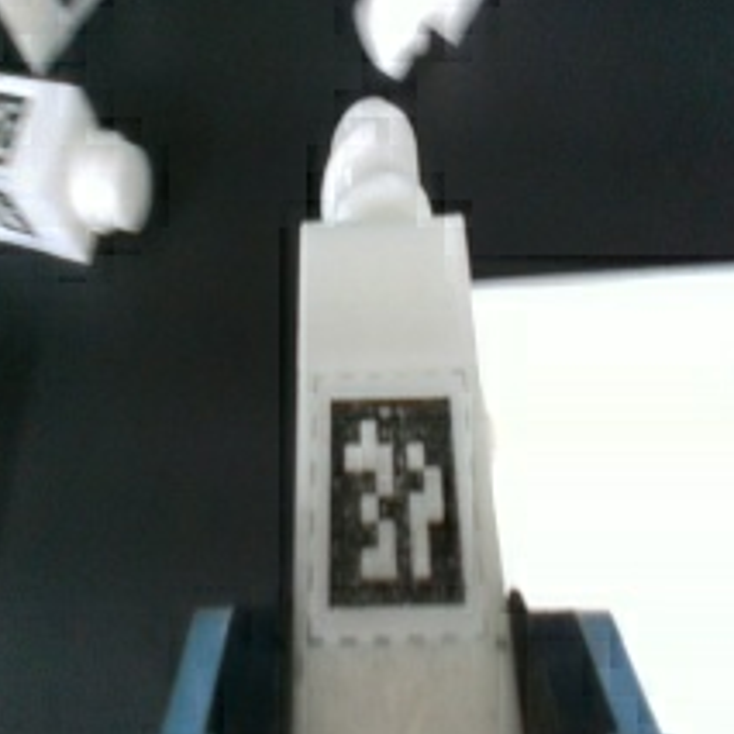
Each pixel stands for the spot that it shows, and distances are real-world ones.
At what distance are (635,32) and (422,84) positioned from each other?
8.9 centimetres

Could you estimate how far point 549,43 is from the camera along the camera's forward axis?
233 millimetres

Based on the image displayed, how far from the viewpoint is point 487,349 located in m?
0.198

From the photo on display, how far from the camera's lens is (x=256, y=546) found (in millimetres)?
190

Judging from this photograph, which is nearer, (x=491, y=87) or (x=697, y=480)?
(x=697, y=480)

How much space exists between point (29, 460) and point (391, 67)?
17.4cm

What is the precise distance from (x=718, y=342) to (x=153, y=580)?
0.657 feet

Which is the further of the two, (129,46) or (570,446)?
(129,46)

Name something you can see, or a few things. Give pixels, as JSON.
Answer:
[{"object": "leg", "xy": [391, 394]}]

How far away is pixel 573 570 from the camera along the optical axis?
0.171m

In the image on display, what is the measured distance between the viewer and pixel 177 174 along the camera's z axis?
0.243 metres

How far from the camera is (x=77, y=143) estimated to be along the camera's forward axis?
218 mm

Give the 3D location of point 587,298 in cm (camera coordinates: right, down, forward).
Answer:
(8.0, -1.4, 19.7)

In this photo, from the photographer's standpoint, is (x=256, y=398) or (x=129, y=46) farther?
(x=129, y=46)

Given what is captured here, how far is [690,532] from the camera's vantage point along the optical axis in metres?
0.170

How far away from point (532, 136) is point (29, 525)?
0.698 feet

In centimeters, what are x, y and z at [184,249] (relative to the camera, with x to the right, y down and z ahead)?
(-7.7, -2.8, 23.1)

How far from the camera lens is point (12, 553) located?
20.4cm
